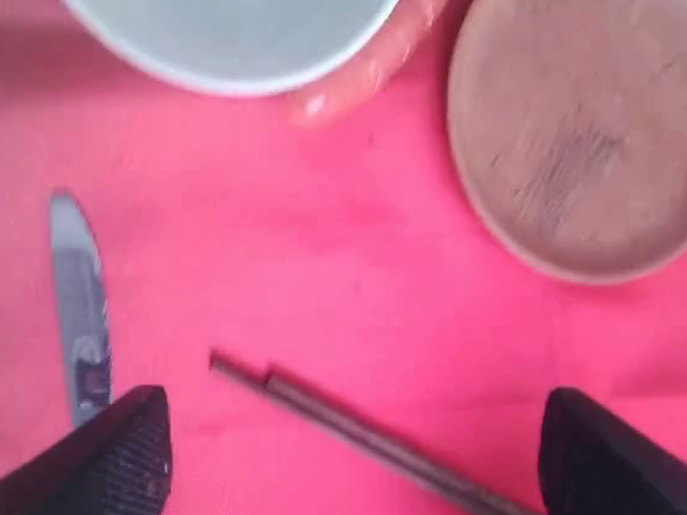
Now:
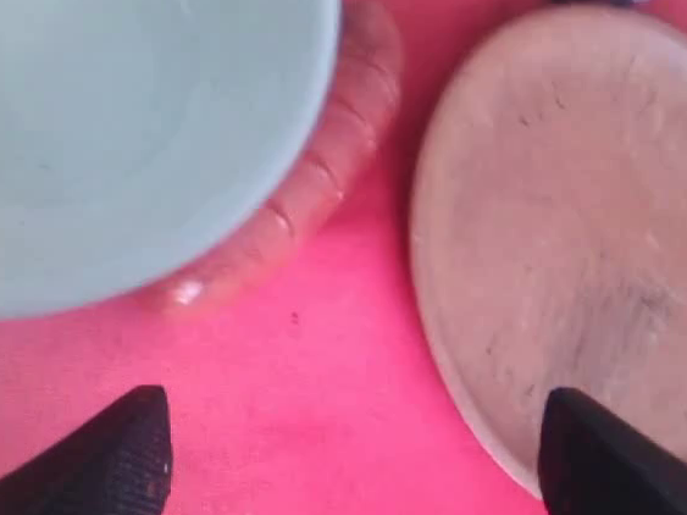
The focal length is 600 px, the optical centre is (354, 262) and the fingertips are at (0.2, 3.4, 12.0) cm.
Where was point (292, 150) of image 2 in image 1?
[383, 14]
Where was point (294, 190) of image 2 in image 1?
[383, 42]
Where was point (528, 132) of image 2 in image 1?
[539, 18]
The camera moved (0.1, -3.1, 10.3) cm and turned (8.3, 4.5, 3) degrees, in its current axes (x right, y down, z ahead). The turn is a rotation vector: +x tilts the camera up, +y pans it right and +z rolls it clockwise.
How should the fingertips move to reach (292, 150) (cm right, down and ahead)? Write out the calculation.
Same point in image 1: (383, 14)
Lens distortion: small, but there's too little parallax to triangulate reliably
Depth ≈ 11.2 cm
Right of the camera = (x - centre x) · depth / focal length = (292 - 354) · 11.2 / 600 = -1.2 cm
Down from the camera = (y - centre y) · depth / focal length = (150 - 262) · 11.2 / 600 = -2.1 cm
Offset = (right, down, depth) - fingertips = (-1.2, -2.1, 11.2) - (0.2, 3.4, 12.0) = (-1.4, -5.5, -0.8) cm
Between the fingers? no
